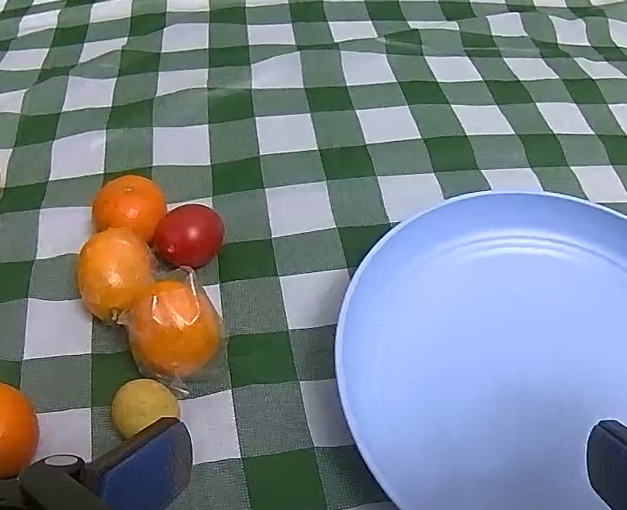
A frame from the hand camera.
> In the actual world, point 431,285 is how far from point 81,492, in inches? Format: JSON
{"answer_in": 8.3}
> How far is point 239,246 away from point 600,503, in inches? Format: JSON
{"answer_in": 7.9}
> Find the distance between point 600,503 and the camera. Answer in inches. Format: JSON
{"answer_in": 8.2}
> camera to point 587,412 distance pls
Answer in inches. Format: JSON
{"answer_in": 9.3}
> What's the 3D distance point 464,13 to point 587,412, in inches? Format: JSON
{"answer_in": 13.2}
